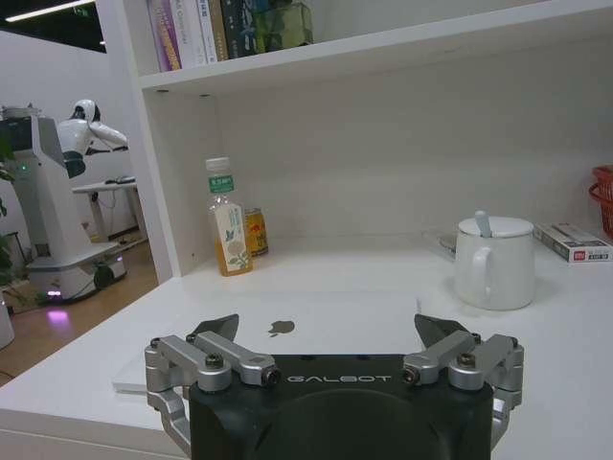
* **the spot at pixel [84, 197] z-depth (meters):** 3.76
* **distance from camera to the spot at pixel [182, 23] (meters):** 0.61
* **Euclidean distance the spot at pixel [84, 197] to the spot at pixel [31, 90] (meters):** 1.08
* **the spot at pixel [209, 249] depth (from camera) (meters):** 0.78
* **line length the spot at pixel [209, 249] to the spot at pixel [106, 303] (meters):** 2.16
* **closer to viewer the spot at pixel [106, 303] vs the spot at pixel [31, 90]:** spot at pixel [106, 303]
